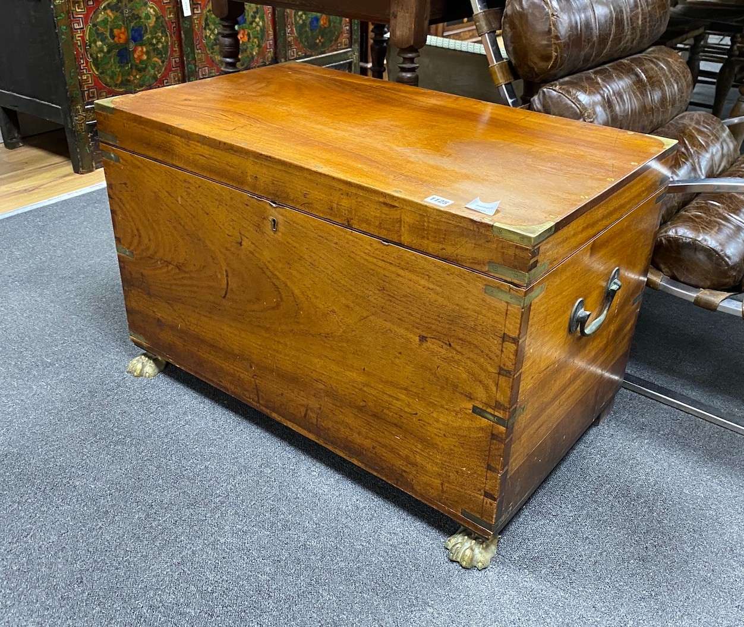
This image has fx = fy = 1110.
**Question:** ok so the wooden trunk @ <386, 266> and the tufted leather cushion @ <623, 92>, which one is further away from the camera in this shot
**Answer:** the tufted leather cushion

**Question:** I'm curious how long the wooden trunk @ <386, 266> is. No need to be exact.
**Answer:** approx. 92 cm

